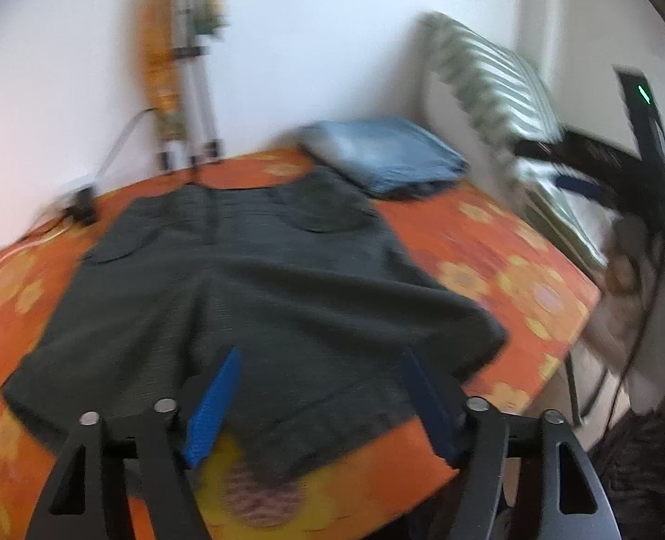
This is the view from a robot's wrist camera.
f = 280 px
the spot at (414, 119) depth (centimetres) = 71.7
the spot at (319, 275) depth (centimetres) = 25.4
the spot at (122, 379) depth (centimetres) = 17.4
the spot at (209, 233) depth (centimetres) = 31.7
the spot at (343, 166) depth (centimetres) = 46.0
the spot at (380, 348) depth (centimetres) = 21.8
